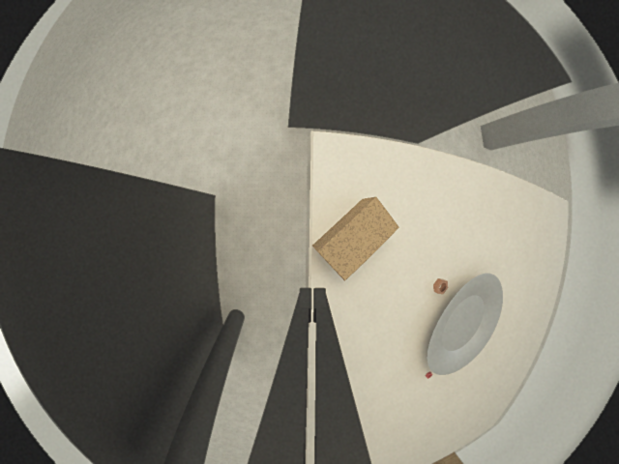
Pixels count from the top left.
(1) Estimate depth: the nut at <443, 286>.
1. 8.1 inches
2. 4.0 inches
3. 16.4 inches
4. 2.0 inches
Solution: 1.
(2) Point <471, 130> is further than point <418, 130> by how much?
1. 13.5 inches
2. 9.3 inches
3. 19.6 inches
Solution: 2.
(3) Determine the distance from the plate at <465, 325> to the box at <356, 237>.
1. 4.1 inches
2. 9.0 inches
Solution: 2.
(4) The box at <356, 237> or the plate at <465, 325>: which one is nearer the camera?
1. the plate
2. the box
Solution: 2.
